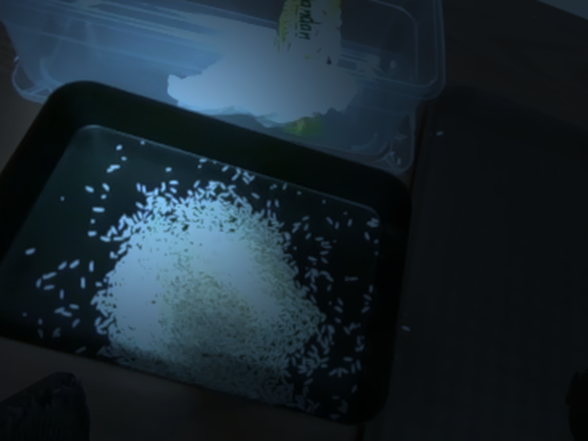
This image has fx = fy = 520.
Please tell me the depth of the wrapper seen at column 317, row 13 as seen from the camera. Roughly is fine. about 42 cm
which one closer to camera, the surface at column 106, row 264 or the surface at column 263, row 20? the surface at column 106, row 264
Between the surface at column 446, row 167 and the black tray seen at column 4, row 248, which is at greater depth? the surface at column 446, row 167
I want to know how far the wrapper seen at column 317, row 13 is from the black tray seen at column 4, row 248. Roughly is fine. about 29 cm
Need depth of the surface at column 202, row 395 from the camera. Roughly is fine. about 34 cm
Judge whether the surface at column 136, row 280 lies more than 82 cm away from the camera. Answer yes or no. no
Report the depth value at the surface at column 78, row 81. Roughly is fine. about 38 cm
